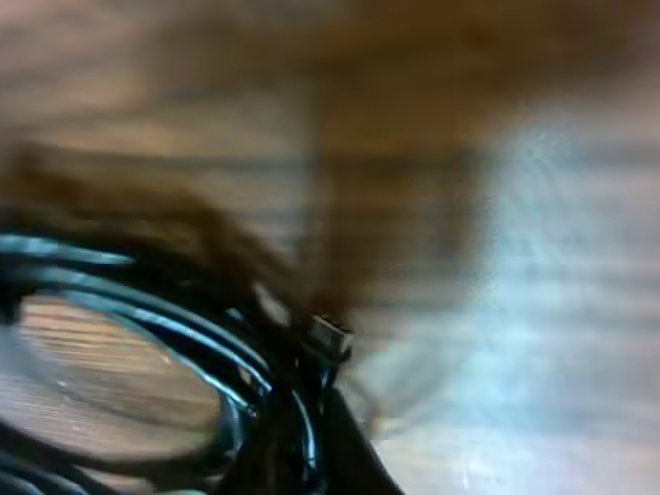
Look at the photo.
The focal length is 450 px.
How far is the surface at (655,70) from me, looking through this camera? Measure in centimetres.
Approximately 5.0 cm

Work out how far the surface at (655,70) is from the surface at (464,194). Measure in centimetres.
Approximately 2.5 cm

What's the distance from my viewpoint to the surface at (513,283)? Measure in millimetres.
Approximately 74 mm

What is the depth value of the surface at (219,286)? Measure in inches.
Approximately 3.5 in

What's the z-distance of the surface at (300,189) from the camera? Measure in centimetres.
Approximately 7.0 cm

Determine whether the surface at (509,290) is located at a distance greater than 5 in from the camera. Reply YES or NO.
NO

